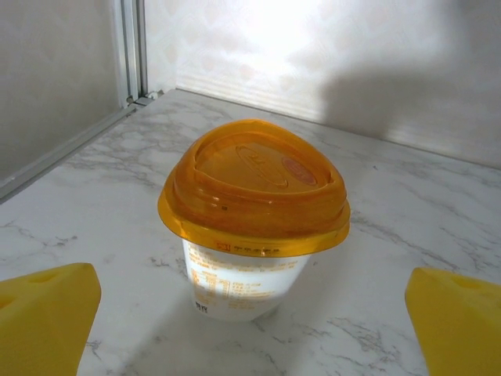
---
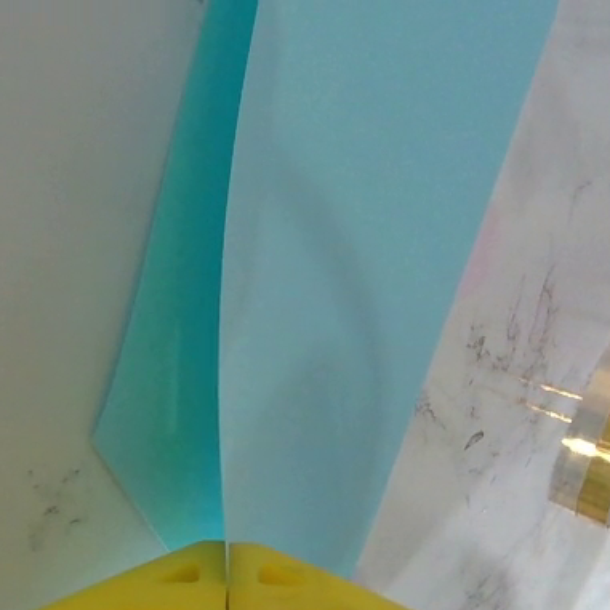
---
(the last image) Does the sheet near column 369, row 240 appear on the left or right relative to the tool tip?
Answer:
Right.
